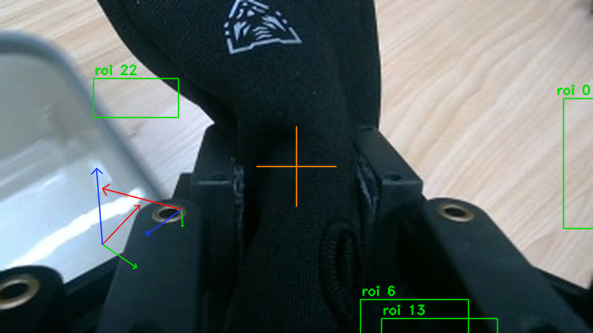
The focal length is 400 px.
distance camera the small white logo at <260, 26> Roughly 97mm from the viewpoint.
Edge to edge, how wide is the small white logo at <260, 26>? Around 15mm, I'd say.
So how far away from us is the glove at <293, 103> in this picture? The glove at <293, 103> sits about 91mm away.
